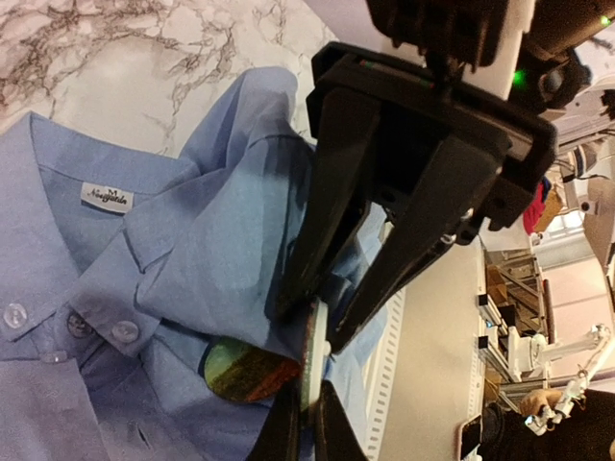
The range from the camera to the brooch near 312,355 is 3.2 inches.
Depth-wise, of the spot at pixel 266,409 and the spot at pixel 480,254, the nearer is the spot at pixel 266,409.
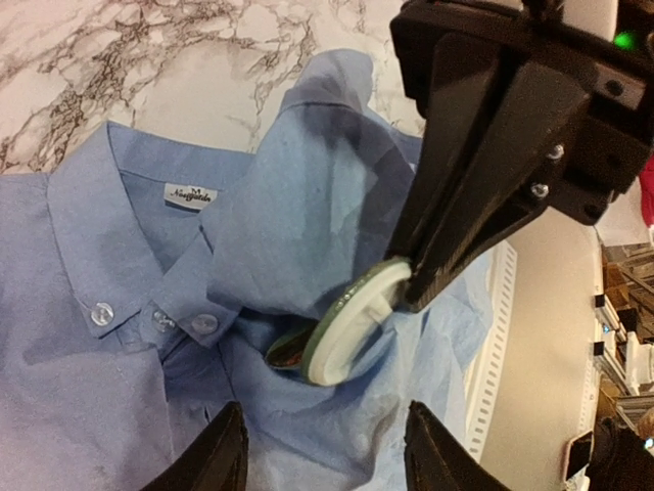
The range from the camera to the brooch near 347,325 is 3.0 inches.
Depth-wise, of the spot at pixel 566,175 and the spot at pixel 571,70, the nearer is the spot at pixel 571,70.
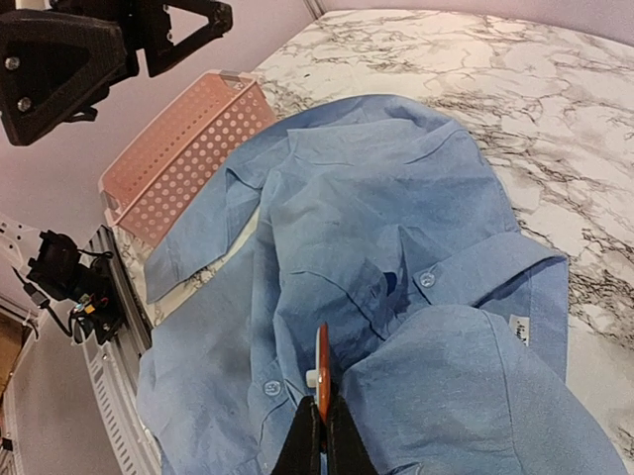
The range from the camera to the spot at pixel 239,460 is 9.4 inches.
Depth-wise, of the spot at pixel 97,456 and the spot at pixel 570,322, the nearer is the spot at pixel 570,322.
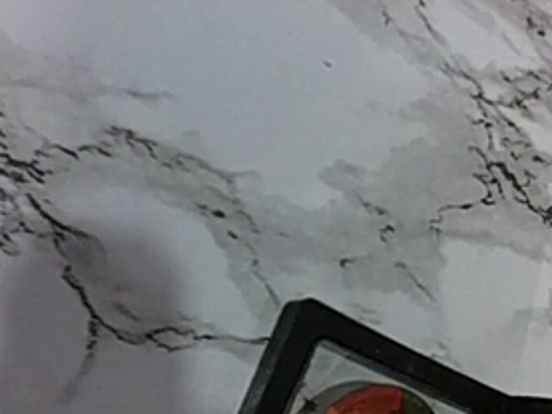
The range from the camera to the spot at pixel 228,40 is 6.1 inches.
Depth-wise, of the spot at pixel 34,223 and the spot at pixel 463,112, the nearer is the spot at pixel 34,223.
